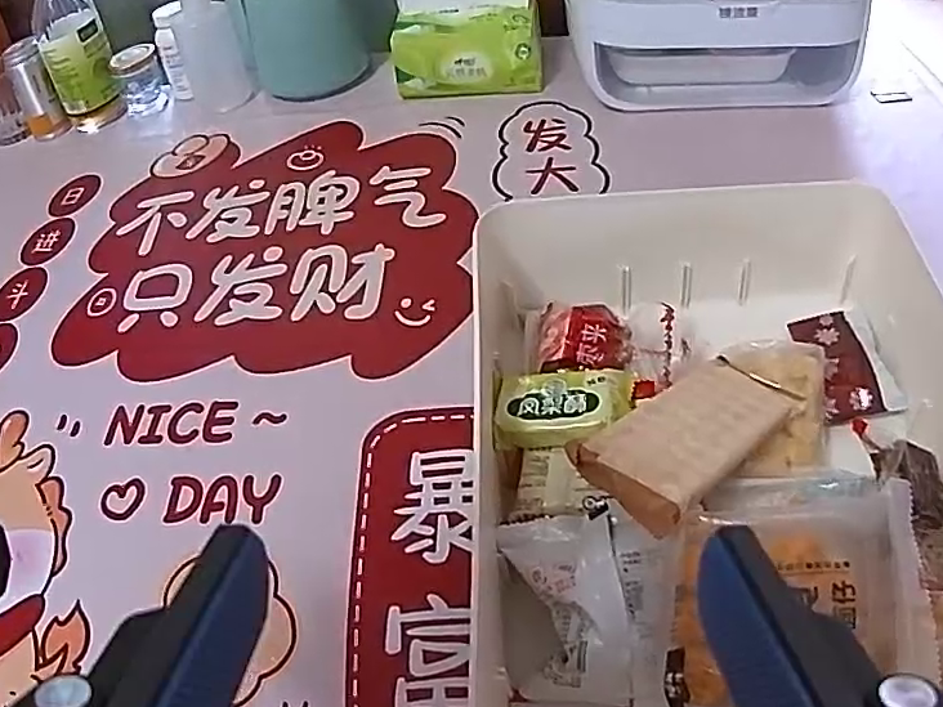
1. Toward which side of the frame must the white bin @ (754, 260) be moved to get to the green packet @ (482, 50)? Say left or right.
left
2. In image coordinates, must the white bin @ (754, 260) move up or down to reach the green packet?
up
